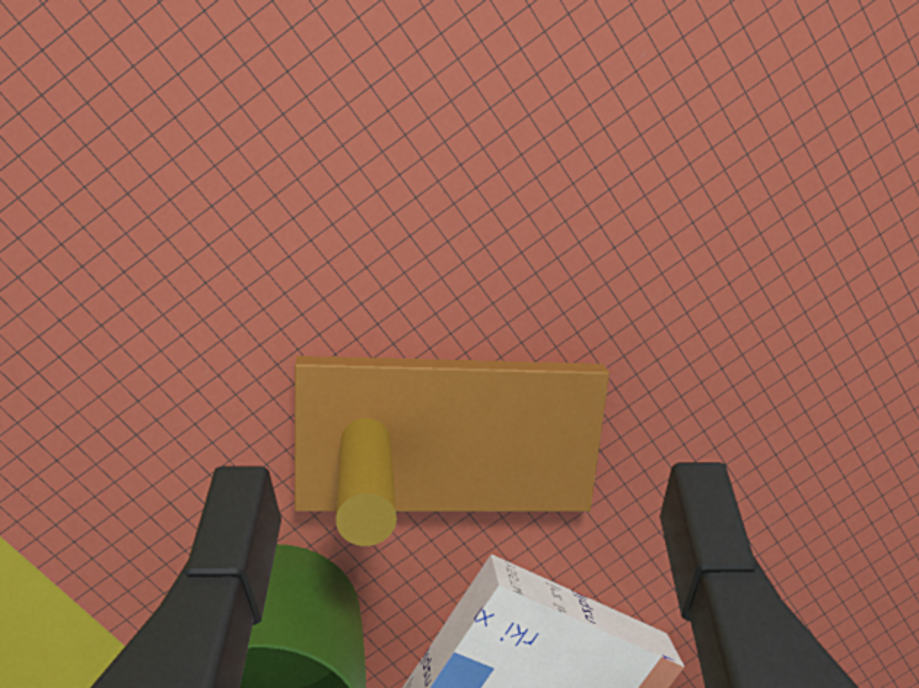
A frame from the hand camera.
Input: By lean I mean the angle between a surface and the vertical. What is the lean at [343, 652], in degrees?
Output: 1°
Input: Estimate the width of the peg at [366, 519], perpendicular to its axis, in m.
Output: 0.016 meters
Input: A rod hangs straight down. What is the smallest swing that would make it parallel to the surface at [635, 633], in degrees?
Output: 0°
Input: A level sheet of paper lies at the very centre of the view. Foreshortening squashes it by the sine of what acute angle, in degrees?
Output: 70°
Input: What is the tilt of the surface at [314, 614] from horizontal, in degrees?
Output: 89°
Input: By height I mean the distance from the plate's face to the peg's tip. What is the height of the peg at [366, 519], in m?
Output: 0.049 meters
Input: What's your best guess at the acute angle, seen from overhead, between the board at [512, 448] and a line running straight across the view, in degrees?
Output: 4°
